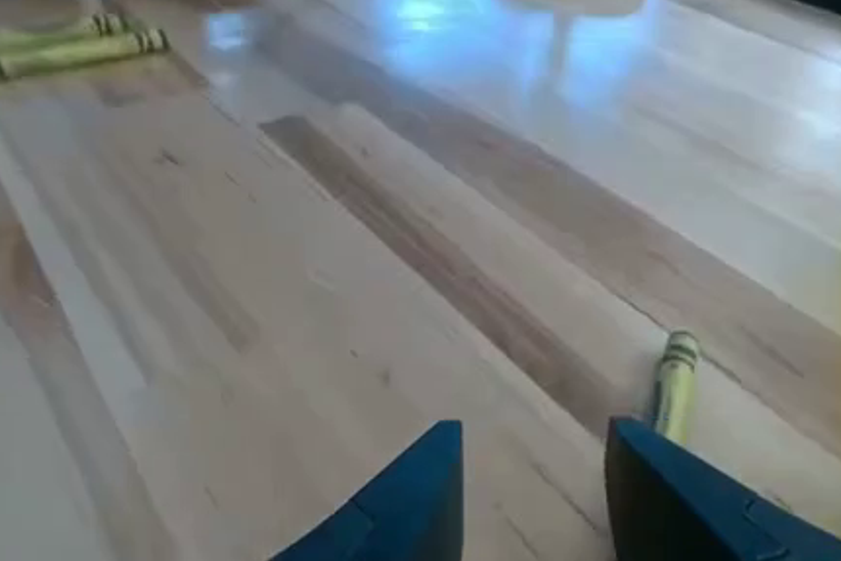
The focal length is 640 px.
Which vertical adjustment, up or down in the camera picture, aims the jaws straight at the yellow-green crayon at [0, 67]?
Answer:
up
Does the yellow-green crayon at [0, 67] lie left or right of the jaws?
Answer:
left
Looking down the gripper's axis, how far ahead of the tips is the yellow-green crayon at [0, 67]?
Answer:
7.3 in
